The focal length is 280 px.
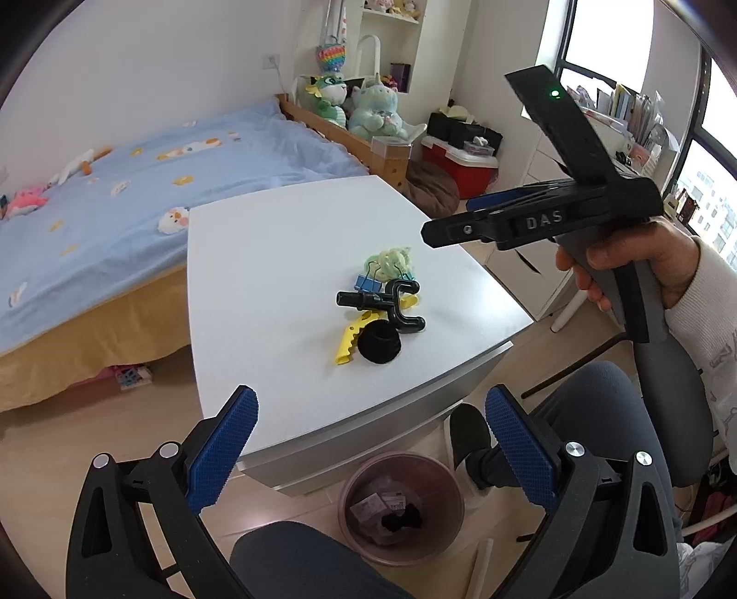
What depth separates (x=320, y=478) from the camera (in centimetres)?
39.2

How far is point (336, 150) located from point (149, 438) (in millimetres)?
897

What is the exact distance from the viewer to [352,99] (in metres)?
1.107

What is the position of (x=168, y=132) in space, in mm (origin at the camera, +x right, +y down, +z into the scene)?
(-976, -863, 882)

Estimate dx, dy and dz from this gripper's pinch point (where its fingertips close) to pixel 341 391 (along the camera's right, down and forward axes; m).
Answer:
(-0.024, 0.028, 0.085)

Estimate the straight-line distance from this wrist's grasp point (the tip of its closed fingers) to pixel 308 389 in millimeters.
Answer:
99

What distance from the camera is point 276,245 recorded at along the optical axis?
323 mm

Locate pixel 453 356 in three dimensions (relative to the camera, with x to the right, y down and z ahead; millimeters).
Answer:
(75, 41, 251)

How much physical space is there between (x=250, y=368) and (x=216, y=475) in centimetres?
15.4

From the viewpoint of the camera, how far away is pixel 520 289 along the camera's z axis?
104.0cm

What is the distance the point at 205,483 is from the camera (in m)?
0.063

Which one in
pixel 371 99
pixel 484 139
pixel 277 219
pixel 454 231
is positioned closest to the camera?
pixel 454 231

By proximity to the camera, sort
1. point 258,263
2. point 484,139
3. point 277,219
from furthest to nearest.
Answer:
point 484,139, point 277,219, point 258,263

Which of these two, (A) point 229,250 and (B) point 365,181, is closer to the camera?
(A) point 229,250

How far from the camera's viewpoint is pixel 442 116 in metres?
1.373

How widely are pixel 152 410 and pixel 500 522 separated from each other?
976 millimetres

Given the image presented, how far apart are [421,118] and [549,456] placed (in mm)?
1870

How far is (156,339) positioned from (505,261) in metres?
1.209

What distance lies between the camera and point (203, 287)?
0.266 metres

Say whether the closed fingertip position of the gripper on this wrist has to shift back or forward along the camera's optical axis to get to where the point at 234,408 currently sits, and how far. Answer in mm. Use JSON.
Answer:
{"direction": "back", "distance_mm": 40}

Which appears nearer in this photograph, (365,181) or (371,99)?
(365,181)

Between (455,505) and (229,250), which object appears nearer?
(229,250)

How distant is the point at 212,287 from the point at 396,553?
0.532 metres

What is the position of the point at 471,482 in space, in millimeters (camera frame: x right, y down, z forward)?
(220, 375, 516)

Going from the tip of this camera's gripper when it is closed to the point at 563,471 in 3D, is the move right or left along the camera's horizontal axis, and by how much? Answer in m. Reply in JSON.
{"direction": "right", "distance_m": 0.055}

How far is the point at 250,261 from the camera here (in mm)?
300

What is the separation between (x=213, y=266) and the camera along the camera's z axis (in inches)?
11.31
